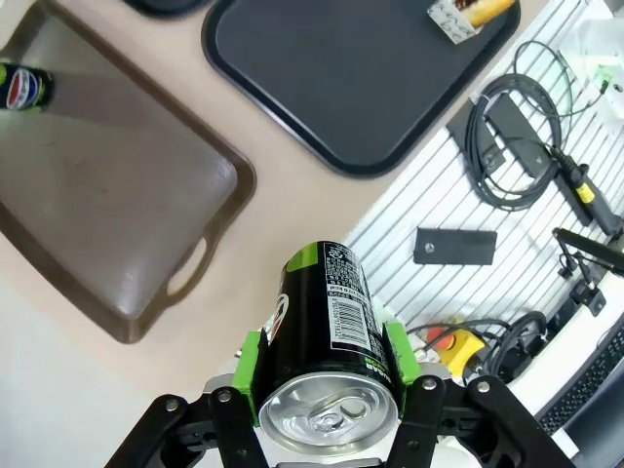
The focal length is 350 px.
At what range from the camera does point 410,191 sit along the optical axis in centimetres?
54.4

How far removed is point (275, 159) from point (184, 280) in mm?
177

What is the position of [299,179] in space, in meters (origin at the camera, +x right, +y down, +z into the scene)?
(-0.021, -0.078, 0.378)

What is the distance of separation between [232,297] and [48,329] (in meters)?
0.304

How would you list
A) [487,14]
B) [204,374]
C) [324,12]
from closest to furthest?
[487,14]
[324,12]
[204,374]

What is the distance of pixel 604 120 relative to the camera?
1.725ft

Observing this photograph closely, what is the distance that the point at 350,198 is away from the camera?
39.0 centimetres

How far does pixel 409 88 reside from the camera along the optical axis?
1.163 ft

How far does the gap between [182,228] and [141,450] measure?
33.3cm

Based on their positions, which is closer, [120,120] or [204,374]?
[120,120]

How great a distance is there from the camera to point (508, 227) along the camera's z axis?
0.584 meters

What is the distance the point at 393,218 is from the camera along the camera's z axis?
21.87 inches

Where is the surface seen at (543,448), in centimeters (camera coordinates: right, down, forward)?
(5.7, 5.0, 6.7)

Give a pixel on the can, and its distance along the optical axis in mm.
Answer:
[327, 312], 132 mm

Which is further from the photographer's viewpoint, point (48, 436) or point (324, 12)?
point (48, 436)

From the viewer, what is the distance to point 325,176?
38.0 centimetres

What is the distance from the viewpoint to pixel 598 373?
2.114 ft

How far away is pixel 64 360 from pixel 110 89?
39.9 centimetres
